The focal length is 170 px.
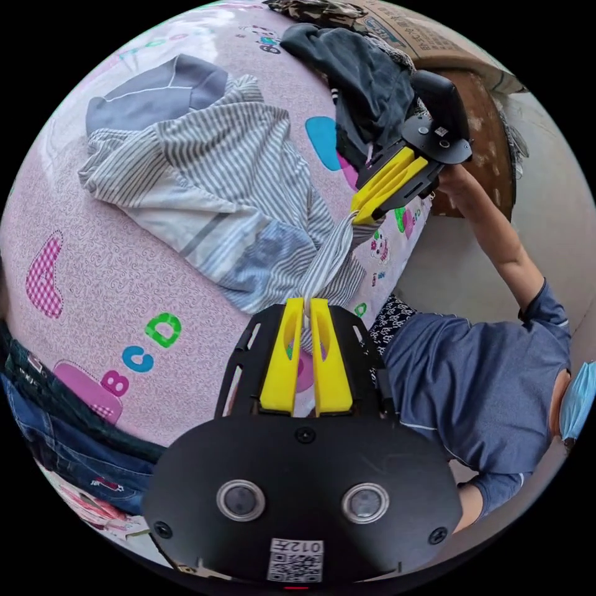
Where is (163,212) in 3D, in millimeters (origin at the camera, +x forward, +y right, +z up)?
(158, -165, 109)

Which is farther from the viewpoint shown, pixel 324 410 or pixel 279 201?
pixel 279 201

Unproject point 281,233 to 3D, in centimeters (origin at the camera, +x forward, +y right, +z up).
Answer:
(24.3, -2.7, 10.1)

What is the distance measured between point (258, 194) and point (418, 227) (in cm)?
87.9

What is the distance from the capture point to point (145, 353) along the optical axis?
17.5 centimetres

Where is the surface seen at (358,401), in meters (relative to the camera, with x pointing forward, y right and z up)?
(0.063, 0.024, -0.040)

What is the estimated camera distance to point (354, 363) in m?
0.077

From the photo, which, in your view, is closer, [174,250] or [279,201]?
[174,250]

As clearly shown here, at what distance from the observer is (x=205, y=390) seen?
241 mm

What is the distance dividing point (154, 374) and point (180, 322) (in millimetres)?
93

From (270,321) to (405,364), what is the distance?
475 mm

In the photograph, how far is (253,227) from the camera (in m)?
0.215

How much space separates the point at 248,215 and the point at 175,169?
0.398ft

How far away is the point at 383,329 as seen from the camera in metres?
0.545

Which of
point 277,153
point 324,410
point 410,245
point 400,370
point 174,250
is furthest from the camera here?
point 410,245

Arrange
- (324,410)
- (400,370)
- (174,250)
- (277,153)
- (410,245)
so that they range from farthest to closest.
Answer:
(410,245), (400,370), (277,153), (174,250), (324,410)

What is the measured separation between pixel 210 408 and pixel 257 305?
0.679 ft

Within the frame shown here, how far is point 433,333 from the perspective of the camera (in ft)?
1.370

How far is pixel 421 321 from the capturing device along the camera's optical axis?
0.473 m

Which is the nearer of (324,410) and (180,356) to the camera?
(324,410)

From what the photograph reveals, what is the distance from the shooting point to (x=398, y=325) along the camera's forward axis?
524 mm

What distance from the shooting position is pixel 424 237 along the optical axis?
1593 millimetres

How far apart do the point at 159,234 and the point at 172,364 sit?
0.173 m
